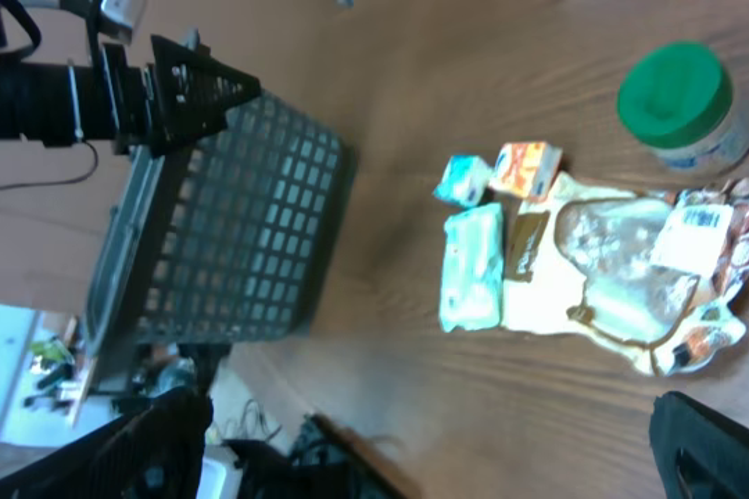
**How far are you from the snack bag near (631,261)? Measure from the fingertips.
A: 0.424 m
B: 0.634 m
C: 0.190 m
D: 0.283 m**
D

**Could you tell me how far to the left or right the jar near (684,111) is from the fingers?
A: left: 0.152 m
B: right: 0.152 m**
B

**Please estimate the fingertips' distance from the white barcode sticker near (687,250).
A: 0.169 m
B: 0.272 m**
B

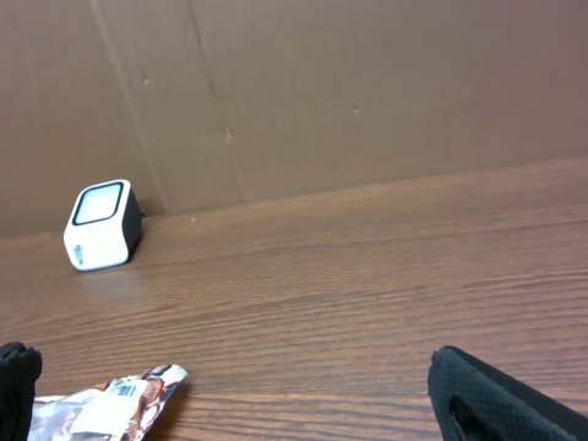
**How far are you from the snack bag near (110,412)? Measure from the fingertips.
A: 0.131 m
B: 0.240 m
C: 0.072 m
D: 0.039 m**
B

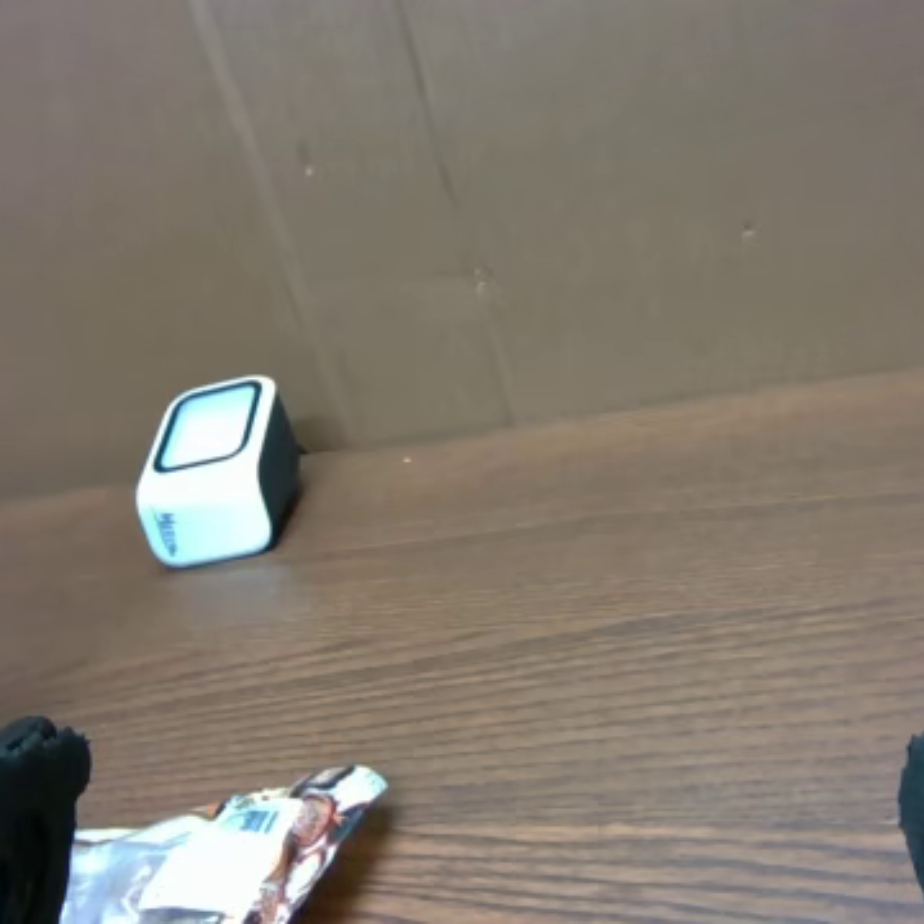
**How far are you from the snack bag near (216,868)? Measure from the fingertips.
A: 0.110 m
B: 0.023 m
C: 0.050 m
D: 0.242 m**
D

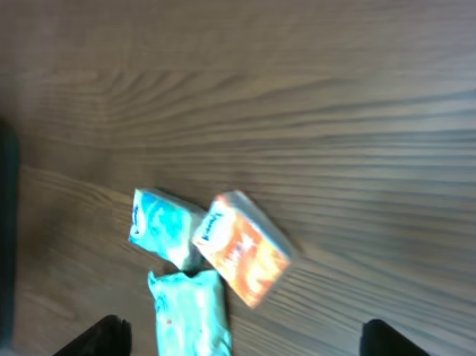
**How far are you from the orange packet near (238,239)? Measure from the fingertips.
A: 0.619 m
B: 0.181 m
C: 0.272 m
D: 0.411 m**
B

